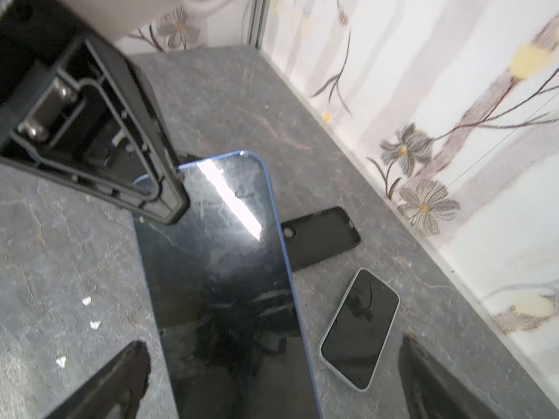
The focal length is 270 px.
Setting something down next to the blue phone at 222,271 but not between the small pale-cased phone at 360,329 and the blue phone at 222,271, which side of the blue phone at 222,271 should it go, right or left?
Left
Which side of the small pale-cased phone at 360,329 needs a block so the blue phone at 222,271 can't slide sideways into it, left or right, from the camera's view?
Left
